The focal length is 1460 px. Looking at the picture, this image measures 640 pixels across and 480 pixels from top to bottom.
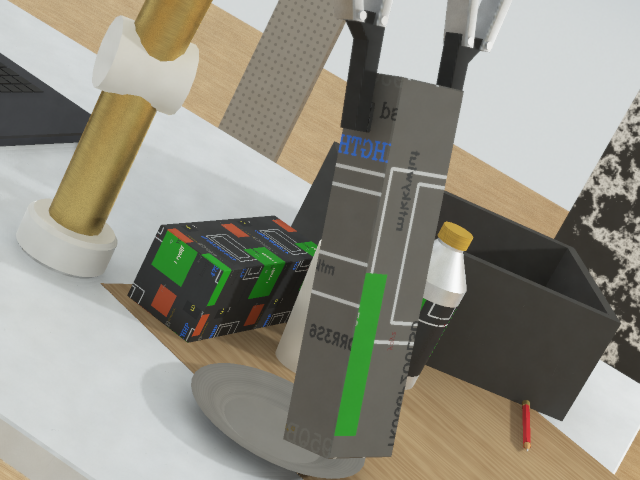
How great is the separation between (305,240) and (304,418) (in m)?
0.636

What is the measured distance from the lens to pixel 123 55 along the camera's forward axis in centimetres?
117.9

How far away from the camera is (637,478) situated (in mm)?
3578

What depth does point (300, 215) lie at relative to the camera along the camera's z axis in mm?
1571

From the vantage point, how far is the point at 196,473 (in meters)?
1.046

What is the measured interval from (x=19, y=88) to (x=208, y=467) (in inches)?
26.29

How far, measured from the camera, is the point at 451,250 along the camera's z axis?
4.357 ft

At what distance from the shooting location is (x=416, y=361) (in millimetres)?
1349

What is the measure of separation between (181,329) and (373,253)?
53.4cm

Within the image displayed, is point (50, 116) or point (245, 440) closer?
point (245, 440)

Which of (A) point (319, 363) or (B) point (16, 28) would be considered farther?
(B) point (16, 28)

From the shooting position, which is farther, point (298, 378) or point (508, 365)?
point (508, 365)

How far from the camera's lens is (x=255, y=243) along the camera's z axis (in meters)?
1.306

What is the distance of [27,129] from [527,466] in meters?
0.603

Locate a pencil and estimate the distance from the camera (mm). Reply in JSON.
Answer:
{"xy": [526, 425], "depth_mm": 1403}

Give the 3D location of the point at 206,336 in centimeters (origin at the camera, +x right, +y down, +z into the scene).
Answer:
(-9.8, 8.3, 125.5)

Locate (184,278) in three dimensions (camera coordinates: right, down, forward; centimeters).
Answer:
(-11.5, 3.3, 123.2)

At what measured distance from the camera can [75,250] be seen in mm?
1231

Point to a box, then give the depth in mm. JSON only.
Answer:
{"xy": [223, 275], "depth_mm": 1216}
